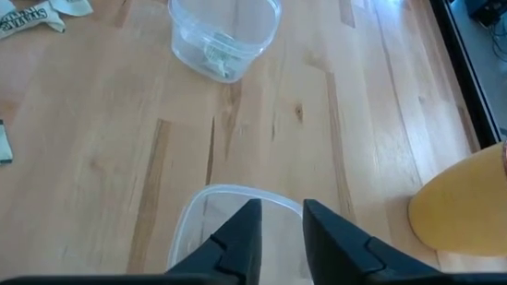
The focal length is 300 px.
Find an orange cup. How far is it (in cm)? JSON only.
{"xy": [482, 211], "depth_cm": 22.0}
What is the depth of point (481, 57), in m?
2.554
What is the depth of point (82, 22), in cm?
24.4
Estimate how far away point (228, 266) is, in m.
0.060
